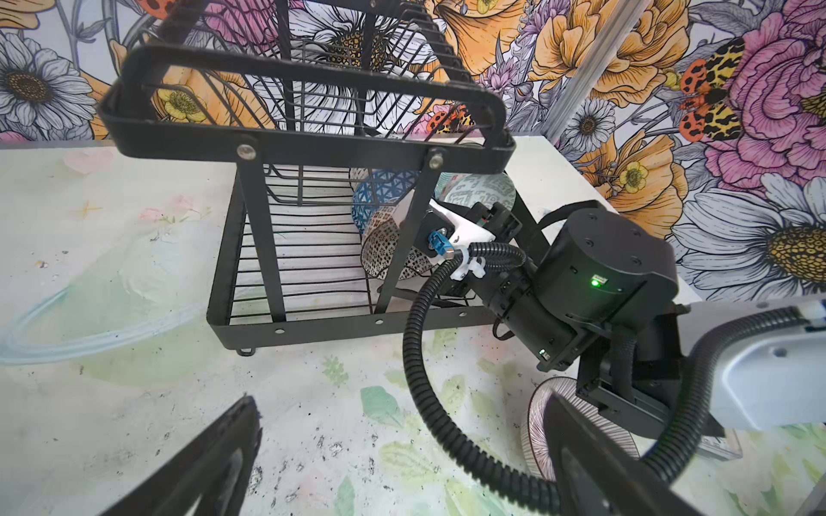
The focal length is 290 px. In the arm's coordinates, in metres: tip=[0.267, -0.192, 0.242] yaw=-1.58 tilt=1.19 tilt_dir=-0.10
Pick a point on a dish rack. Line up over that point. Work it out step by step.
Dish rack: at (322, 81)
Spot straight below the gripper: (345, 481)
Gap right in the image ≈ -0.044 m
Gap up in the image ≈ 0.112 m
Image right, in the arm's axes = (cos(yaw), sin(yaw)) = (cos(-1.58), sin(-1.58)) = (-0.009, -1.000)
Image up, in the arm's axes = (-sin(yaw), cos(yaw)) = (1.000, -0.009)
Move = gap right × image right + gap up × image up = -0.044 × (-0.009, -1.000) + 0.112 × (1.000, -0.009) = (0.112, 0.043) m
New position = tip + move = (0.267, -0.192) + (0.112, 0.043) = (0.379, -0.149) m
Distance to move = √(0.112² + 0.043²) = 0.120 m
Already lined up (within 0.02 m)? 0.120 ≥ 0.02, so no
